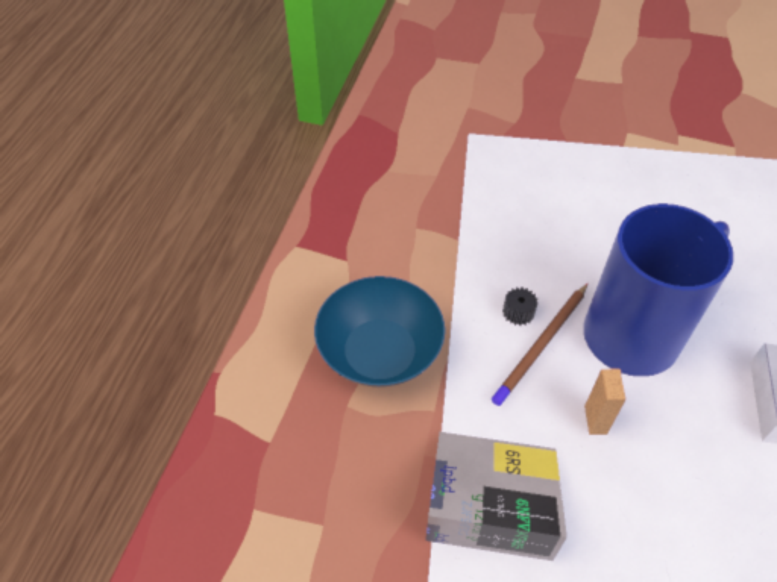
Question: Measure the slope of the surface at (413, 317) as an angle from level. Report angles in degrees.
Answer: 49

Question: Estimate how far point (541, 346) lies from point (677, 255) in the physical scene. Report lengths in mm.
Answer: 118

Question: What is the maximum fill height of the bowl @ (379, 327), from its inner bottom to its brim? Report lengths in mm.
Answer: 28

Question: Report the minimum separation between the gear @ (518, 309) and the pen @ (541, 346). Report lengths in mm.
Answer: 13

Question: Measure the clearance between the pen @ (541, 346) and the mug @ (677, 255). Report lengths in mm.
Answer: 9

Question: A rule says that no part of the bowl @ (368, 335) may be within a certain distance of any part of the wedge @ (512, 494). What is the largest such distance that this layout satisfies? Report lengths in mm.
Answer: 42

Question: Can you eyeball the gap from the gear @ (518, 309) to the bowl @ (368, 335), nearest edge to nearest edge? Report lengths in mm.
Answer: 57

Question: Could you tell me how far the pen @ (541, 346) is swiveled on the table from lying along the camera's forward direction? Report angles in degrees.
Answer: 38

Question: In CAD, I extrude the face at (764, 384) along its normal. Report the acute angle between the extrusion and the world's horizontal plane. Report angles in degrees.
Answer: 1

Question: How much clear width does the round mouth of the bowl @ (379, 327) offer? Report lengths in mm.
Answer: 92

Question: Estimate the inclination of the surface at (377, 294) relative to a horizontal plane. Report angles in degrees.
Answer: 55

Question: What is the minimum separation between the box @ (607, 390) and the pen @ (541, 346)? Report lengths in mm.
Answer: 47

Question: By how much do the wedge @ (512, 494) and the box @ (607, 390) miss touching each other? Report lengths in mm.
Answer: 26

